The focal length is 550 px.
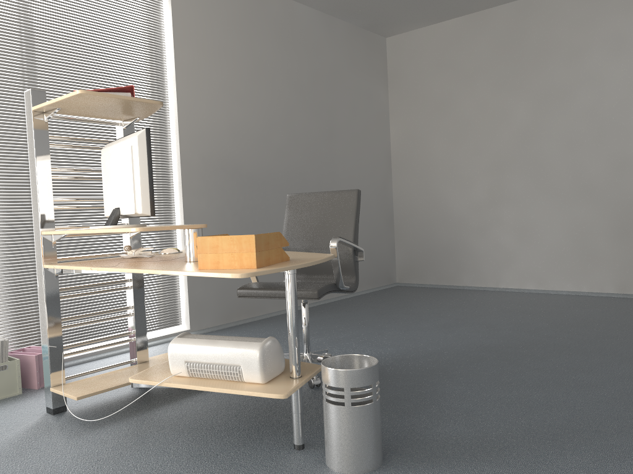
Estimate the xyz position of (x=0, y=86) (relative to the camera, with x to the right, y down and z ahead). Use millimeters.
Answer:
(-1922, -917, 3340)

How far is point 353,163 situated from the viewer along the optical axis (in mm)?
6044

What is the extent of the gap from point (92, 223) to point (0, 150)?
2.40 ft

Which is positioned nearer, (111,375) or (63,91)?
(111,375)

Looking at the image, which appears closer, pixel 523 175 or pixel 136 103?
pixel 136 103

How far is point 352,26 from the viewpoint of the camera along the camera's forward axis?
6057mm

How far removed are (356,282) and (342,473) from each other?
4.57ft

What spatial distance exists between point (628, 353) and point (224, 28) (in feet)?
12.6

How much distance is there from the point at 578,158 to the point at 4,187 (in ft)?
16.0

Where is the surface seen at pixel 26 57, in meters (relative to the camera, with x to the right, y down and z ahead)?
(-1.83, -1.14, 3.46)

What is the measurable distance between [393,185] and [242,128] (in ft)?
8.09

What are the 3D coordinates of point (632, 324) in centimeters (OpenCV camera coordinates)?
(229, 64, 398)

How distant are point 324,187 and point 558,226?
2.37 meters

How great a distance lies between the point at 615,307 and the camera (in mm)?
4634

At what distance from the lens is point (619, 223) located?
5.12 meters

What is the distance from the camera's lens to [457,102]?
19.9 ft

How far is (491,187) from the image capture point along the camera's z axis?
587 cm

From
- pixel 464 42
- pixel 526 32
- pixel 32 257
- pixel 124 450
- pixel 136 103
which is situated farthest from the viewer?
pixel 464 42

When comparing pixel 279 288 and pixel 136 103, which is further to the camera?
pixel 279 288

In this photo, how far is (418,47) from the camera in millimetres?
6322

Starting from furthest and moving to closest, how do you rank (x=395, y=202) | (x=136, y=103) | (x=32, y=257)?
(x=395, y=202) → (x=32, y=257) → (x=136, y=103)

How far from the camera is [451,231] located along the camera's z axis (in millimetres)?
6197

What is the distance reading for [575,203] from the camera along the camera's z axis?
535 centimetres
